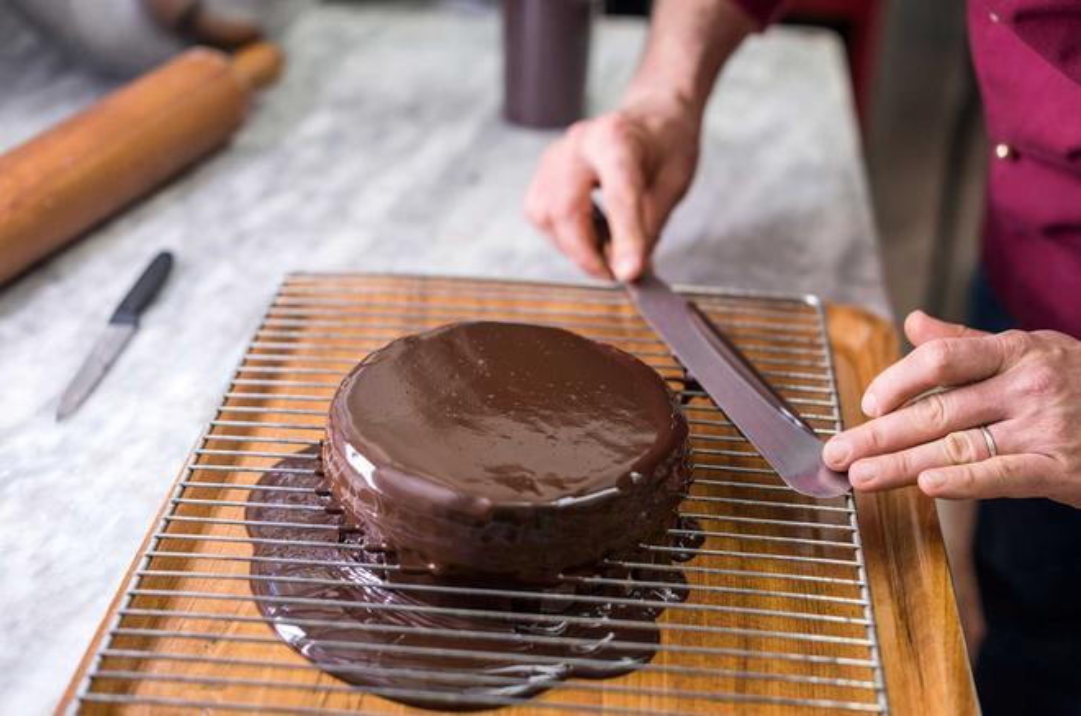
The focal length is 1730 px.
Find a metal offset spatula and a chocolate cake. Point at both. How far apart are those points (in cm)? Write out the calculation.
Metal offset spatula: at (734, 382), depth ~ 95.1 cm
Chocolate cake: at (506, 449), depth ~ 83.8 cm
Gap across the image ~ 12.7 cm
Depth gap = 95.1 - 83.8 = 11.3 cm
Distance = sqrt(gap across the image**2 + depth gap**2) = sqrt(12.7**2 + 11.3**2) = 17.0 cm
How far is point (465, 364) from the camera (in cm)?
90.2
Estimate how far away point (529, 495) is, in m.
0.81
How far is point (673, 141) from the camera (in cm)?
113.1
